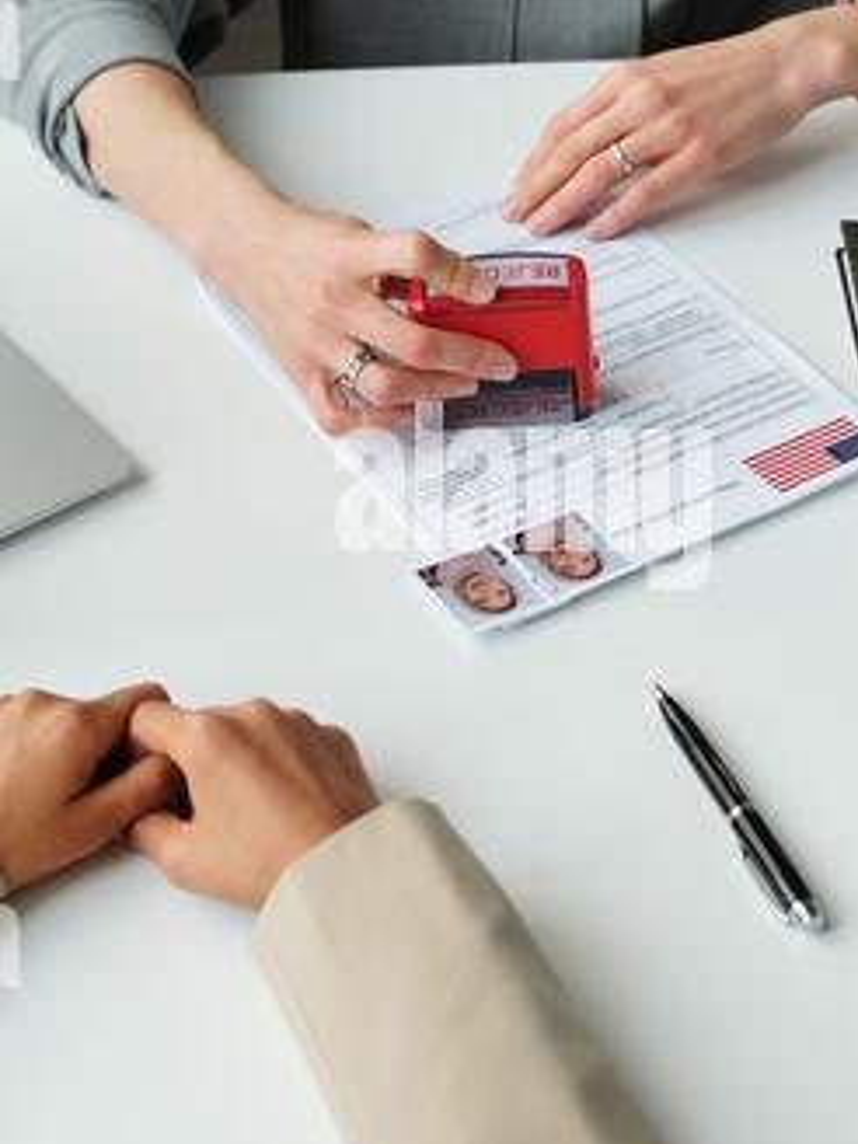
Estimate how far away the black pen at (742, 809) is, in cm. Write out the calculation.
Opposite edges: (657, 688), (816, 932)
Real span parallel to the image plane ≈ 11.1 cm
Span in the image = sqrt((816 - 657)^2 + (932 - 688)^2) = 291 px
Focal length ≈ 1810 px
Depth = focal length * real span / span in the image = 1810 * 11.1 / 291 = 69.0 cm
